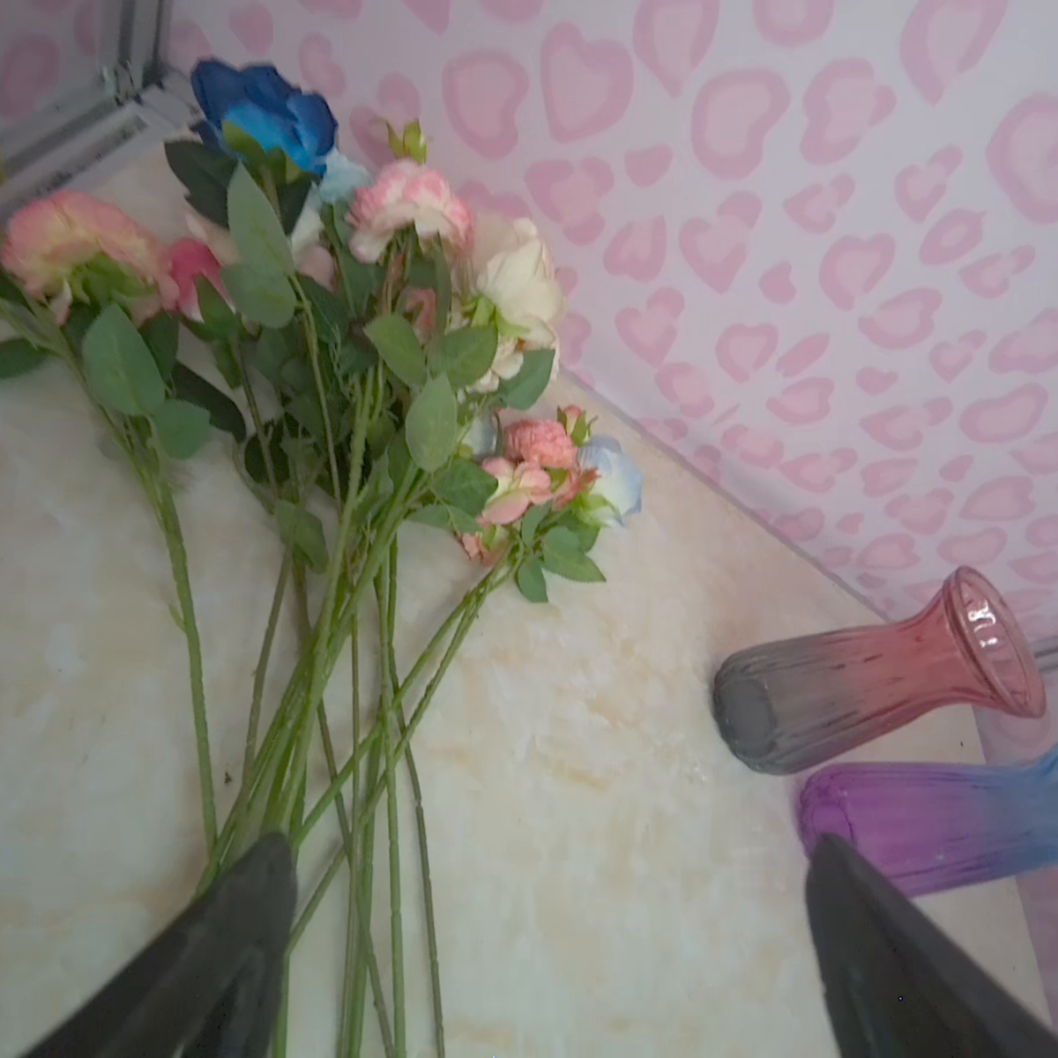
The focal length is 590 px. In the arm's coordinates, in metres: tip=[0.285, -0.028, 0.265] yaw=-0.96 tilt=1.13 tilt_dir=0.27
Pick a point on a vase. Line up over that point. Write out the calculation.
Vase: at (811, 696)
Spot straight below the gripper: (210, 909)
Error right in the picture ≈ 0.373 m
Error up in the picture ≈ 0.133 m
Picture right, in the arm's axes = (cos(yaw), sin(yaw)) = (cos(-0.96), sin(-0.96)) = (0.574, -0.819)
Picture up, in the arm's axes = (-sin(yaw), cos(yaw)) = (0.819, 0.574)
Move = error right × picture right + error up × picture up = 0.373 × (0.574, -0.819) + 0.133 × (0.819, 0.574) = (0.323, -0.229) m
Goal = tip + move = (0.285, -0.028) + (0.323, -0.229) = (0.608, -0.257) m
Length of the move = √(0.323² + (-0.229)²) = 0.396 m
Lined up before moving (within 0.02 m)? 0.396 ≥ 0.02, so no
